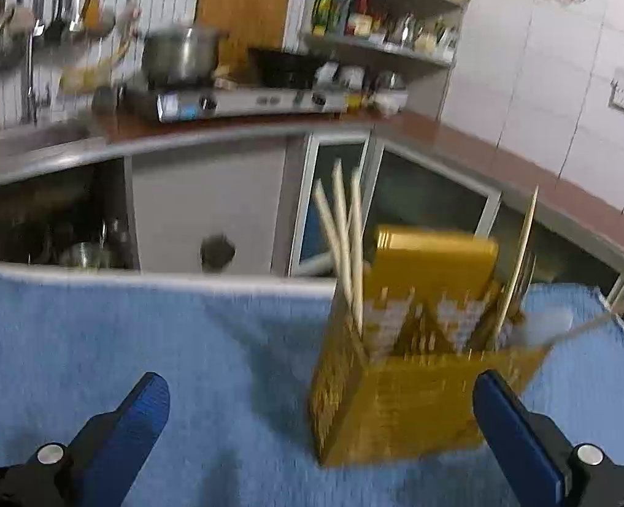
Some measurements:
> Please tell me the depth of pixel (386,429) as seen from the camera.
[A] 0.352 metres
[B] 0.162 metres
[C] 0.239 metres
[C] 0.239 metres
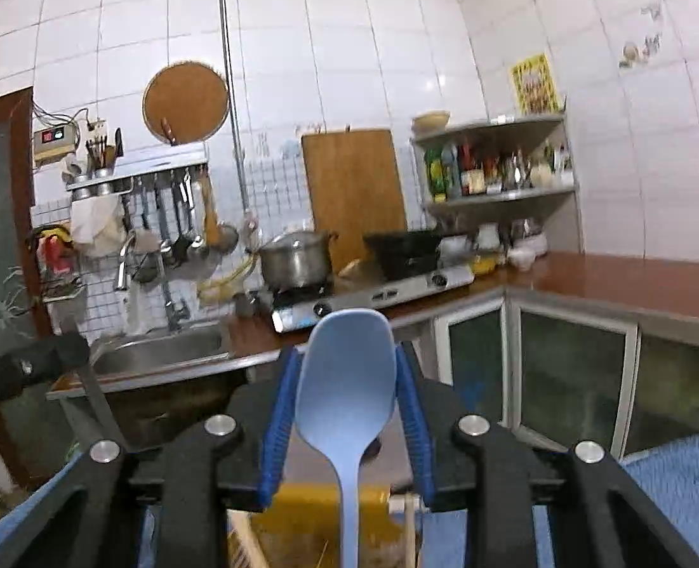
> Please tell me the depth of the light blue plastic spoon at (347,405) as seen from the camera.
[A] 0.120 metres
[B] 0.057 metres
[A] 0.120 metres
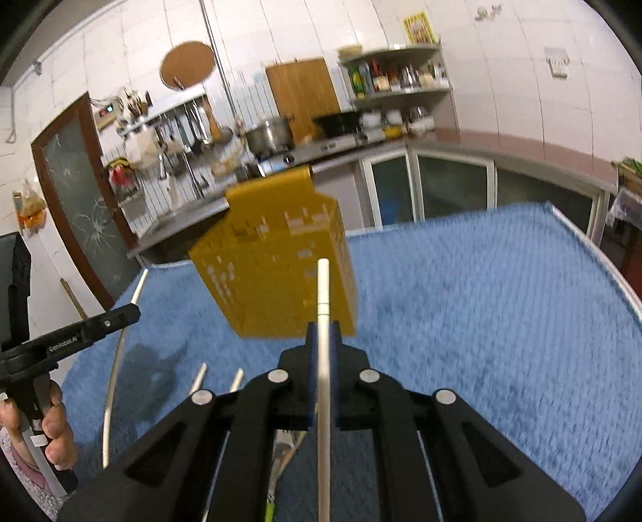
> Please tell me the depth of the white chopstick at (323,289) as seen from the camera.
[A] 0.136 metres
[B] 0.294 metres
[A] 0.136 metres
